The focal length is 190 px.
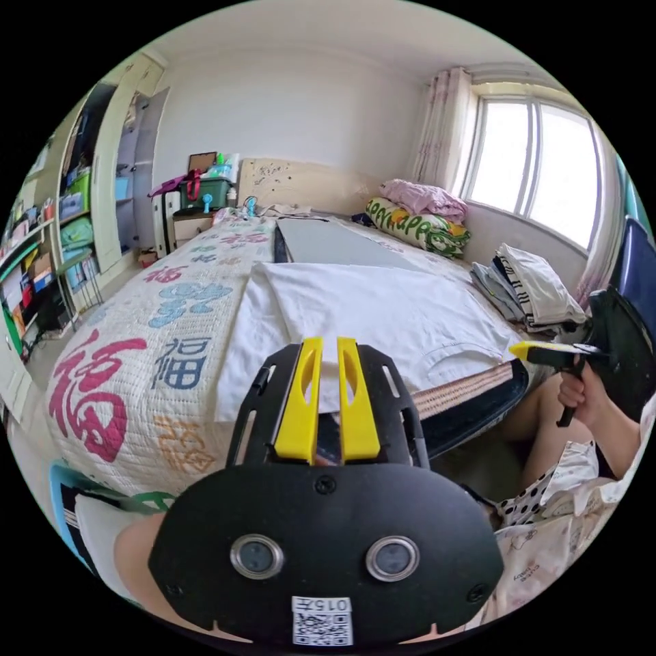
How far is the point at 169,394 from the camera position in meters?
0.214

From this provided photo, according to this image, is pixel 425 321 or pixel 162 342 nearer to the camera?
pixel 162 342

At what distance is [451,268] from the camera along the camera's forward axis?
125.6 cm

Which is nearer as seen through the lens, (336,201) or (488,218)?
(488,218)

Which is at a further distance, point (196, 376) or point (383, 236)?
point (383, 236)

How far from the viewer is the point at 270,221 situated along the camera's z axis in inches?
60.80

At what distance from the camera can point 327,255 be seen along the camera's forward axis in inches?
29.80

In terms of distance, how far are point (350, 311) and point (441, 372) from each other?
22.3 centimetres

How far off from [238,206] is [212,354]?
2.693m

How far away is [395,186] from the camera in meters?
1.878

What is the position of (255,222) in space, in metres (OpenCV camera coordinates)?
(-0.671, -1.002, 1.468)

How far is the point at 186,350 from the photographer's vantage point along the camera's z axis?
28.1cm

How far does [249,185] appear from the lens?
195.1cm

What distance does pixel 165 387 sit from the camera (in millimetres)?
220

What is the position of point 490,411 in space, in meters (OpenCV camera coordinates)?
(0.325, 0.155, 0.296)

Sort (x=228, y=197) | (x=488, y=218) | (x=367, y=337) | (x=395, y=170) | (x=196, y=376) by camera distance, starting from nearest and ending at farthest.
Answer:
(x=196, y=376) → (x=367, y=337) → (x=488, y=218) → (x=228, y=197) → (x=395, y=170)

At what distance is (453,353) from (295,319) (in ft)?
1.086

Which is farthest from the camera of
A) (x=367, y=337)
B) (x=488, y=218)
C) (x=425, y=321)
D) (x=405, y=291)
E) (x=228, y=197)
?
(x=228, y=197)

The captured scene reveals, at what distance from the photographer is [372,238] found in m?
1.482

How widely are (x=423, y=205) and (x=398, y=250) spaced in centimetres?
95.4

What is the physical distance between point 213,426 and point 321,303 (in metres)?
0.313

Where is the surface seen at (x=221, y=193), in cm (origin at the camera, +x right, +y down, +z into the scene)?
(-133.6, -171.1, 172.8)

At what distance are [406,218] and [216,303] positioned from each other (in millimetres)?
2094
